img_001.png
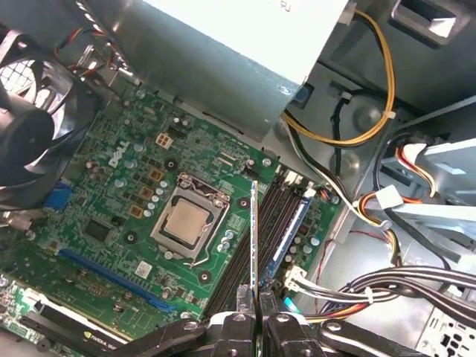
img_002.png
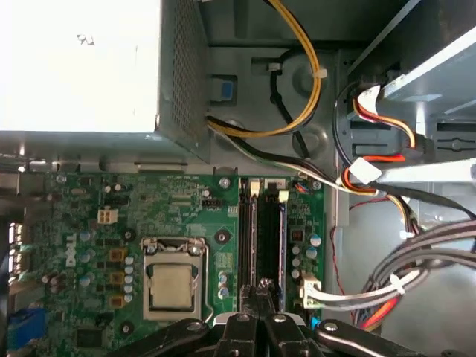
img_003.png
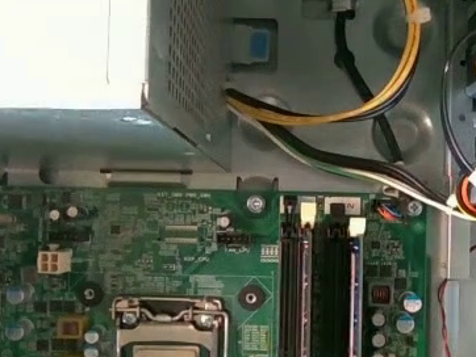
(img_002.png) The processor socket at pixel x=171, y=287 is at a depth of 22.9 centimetres.
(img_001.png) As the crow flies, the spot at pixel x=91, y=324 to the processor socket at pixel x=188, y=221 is 10.6 centimetres.
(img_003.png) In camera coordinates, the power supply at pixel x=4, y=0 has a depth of 10.7 centimetres.
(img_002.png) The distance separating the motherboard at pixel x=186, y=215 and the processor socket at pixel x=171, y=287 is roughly 5.7 centimetres.
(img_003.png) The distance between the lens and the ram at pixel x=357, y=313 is 21.3 centimetres.
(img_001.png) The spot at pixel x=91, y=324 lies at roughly 19.2 centimetres from the camera.
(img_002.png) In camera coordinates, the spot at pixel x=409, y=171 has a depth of 13.7 centimetres.
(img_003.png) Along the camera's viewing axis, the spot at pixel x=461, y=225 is 23.7 centimetres out.
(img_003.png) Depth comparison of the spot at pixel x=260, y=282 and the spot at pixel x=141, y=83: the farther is the spot at pixel x=260, y=282.
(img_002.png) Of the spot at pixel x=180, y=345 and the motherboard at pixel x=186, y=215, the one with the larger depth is the motherboard at pixel x=186, y=215.
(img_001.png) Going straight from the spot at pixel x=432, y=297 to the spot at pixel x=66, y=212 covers 29.7 centimetres.
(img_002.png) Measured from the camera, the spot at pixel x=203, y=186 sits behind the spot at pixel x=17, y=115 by 14.1 centimetres.
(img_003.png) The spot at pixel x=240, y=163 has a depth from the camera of 25.4 centimetres.
